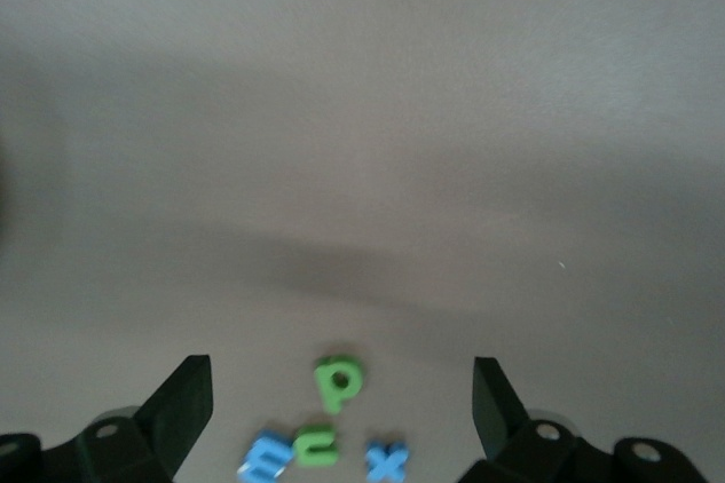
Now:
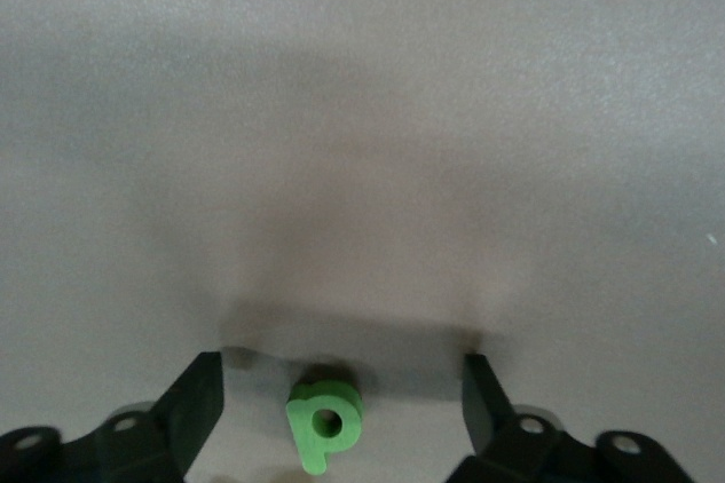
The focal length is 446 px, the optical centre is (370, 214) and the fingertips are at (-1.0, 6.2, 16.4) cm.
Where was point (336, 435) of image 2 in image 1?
[346, 387]
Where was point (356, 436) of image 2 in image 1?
[359, 387]
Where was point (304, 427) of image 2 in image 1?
[326, 384]
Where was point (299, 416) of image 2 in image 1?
[323, 377]
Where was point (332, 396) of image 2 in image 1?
[343, 363]
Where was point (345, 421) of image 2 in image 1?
[352, 378]
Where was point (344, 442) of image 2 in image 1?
[352, 391]
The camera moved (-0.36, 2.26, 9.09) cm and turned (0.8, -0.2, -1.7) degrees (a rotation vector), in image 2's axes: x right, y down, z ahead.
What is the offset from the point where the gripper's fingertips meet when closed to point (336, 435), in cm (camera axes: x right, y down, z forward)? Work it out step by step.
Same point in image 1: (346, 387)
Lens distortion: small
With the camera's turn undone = (346, 387) rotated by (-0.8, 0.2, 1.7) degrees = (342, 393)
Shift in y = 393 - 435 = -42 px
Pixels from centre = 393 - 214 = 179 px
Depth = (focal length × move down - pixels from centre × move ahead) / shift = (446 × 2.26 - 179 × 9.09) / (-42) = (1007.96 - 1627.11) / (-42) = -619.15 / (-42) = 14.7 cm
Right of the camera = (x - centre x) × depth / focal length = (336 - 370) × 14.7 / 446 = -1.1 cm
Down from the camera = (y - centre y) × depth / focal length = (435 - 214) × 14.7 / 446 = 7.3 cm
From the fingertips = (right, down, depth) - fingertips = (-1.1, 7.3, 14.7) - (-1.0, 6.2, 16.4) = (-0.1, 1.1, -1.7) cm
Would the fingertips close on that exact spot? maybe
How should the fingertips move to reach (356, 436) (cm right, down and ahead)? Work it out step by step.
Same point in image 1: (359, 387)
Lens distortion: small
With the camera's turn undone = (359, 387) rotated by (-0.8, 0.2, 1.7) degrees = (355, 394)
Shift in y = 394 - 436 = -42 px
Pixels from centre = 394 - 214 = 180 px
Depth = (focal length × move down - pixels from centre × move ahead) / shift = (446 × 2.26 - 180 × 9.09) / (-42) = (1007.96 - 1636.2) / (-42) = -628.24 / (-42) = 15.0 cm
Right of the camera = (x - centre x) × depth / focal length = (356 - 370) × 15.0 / 446 = -0.5 cm
Down from the camera = (y - centre y) × depth / focal length = (436 - 214) × 15.0 / 446 = 7.5 cm
From the fingertips = (right, down, depth) - fingertips = (-0.5, 7.5, 15.0) - (-1.0, 6.2, 16.4) = (0.5, 1.3, -1.4) cm
Would the fingertips close on that exact spot? maybe
